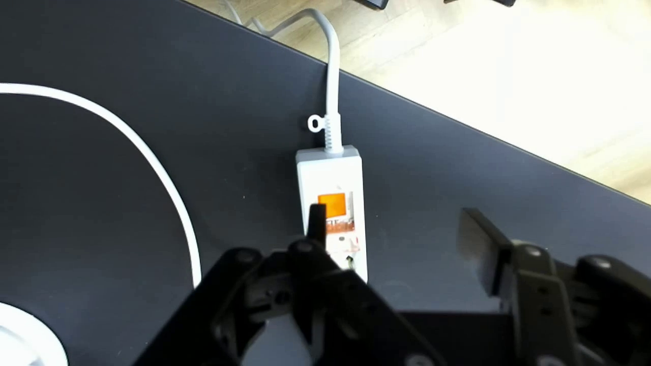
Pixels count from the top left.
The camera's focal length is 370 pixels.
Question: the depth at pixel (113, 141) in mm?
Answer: 297 millimetres.

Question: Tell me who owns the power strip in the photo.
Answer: The photo can't show who owns the power strip, so I can't tell.

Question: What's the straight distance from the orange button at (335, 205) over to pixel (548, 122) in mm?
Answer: 1122 millimetres.

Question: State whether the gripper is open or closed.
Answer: Open

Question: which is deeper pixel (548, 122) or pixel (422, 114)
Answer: Pixel (548, 122).

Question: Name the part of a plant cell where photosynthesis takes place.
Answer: The chloroplast

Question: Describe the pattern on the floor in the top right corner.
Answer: Pale wood grain

